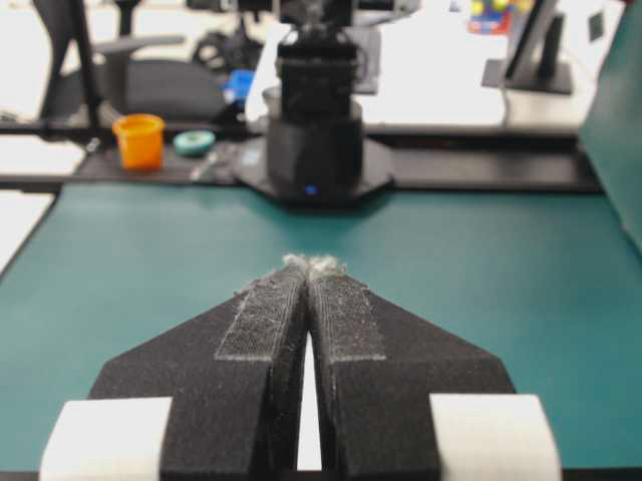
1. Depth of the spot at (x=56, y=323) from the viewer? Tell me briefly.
Along the camera's viewing axis, the spot at (x=56, y=323) is 22.7 inches out.
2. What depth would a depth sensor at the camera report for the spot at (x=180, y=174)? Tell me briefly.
The distance from the camera to the spot at (x=180, y=174) is 32.5 inches.
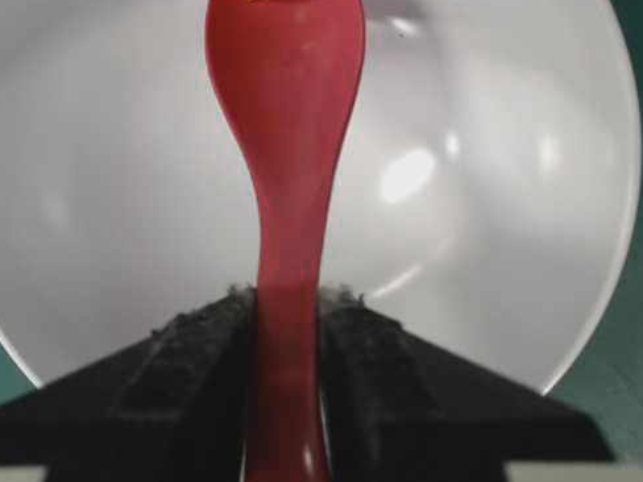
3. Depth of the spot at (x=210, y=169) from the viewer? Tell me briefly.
Along the camera's viewing axis, the spot at (x=210, y=169) is 9.4 inches out.
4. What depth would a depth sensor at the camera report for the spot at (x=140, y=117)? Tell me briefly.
The distance from the camera to the spot at (x=140, y=117) is 9.1 inches.
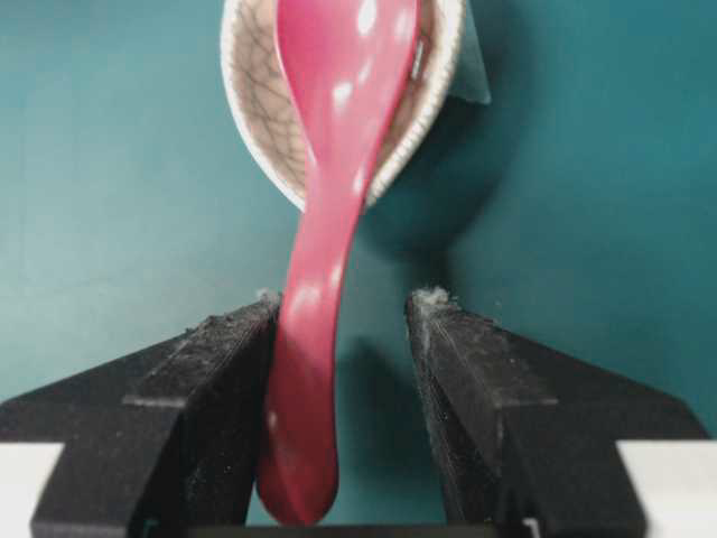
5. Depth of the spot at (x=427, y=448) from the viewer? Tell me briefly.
Along the camera's viewing axis, the spot at (x=427, y=448) is 6.7 inches out.
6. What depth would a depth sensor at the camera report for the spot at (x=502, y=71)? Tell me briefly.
The distance from the camera to the spot at (x=502, y=71) is 7.8 inches.
